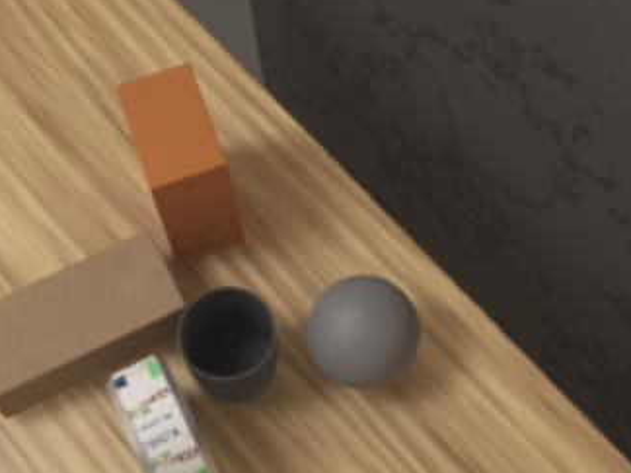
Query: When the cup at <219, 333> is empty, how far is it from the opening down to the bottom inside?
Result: 2.2 inches
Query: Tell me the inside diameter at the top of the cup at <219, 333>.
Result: 2.1 inches
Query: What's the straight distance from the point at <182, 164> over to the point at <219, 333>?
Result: 4.9 inches
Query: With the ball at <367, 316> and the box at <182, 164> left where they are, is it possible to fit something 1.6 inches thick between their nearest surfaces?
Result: yes
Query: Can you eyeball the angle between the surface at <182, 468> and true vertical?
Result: 44°
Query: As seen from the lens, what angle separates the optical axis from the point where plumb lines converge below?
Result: 24°
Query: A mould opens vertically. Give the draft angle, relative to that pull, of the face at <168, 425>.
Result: 77°
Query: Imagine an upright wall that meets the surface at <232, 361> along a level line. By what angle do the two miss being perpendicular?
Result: 0°
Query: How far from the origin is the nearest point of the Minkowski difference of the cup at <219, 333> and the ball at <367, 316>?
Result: 0.7 inches
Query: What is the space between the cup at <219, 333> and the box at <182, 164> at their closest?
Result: 1.8 inches
